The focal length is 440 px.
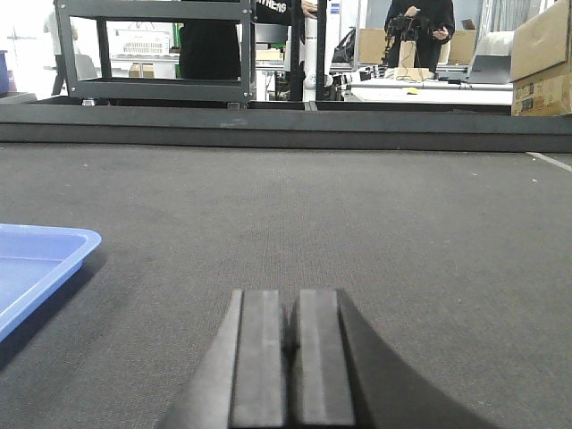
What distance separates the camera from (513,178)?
0.808m

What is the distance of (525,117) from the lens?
3.299 feet

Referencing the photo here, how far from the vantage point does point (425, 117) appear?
3.387 feet

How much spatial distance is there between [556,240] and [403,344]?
30.9 centimetres

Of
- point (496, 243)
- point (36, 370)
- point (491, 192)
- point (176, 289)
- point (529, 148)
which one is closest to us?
point (36, 370)

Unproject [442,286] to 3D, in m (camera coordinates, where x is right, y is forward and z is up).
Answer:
(0.157, 0.444, -0.087)

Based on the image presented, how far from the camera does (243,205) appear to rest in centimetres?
66.6

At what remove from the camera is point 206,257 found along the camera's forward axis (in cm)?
50.1

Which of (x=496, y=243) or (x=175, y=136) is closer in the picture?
(x=496, y=243)

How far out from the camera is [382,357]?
8.6 cm

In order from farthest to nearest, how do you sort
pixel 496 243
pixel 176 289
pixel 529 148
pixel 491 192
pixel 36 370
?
1. pixel 529 148
2. pixel 491 192
3. pixel 496 243
4. pixel 176 289
5. pixel 36 370

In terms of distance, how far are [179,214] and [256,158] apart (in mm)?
360

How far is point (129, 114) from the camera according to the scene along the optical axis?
1.045 meters

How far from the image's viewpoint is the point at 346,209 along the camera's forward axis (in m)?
0.652

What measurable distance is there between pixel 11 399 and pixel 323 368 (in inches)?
12.16

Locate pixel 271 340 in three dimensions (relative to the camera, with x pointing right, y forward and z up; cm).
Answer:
(-0.3, 9.2, -2.9)

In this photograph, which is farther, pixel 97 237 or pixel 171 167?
pixel 171 167

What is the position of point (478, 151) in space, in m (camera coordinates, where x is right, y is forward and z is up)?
(0.444, 1.024, 0.112)

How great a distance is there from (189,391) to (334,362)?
0.091 ft

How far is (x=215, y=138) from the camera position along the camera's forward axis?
105.5 centimetres

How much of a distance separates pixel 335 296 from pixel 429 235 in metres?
0.484

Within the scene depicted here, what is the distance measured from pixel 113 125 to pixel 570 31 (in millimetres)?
1036
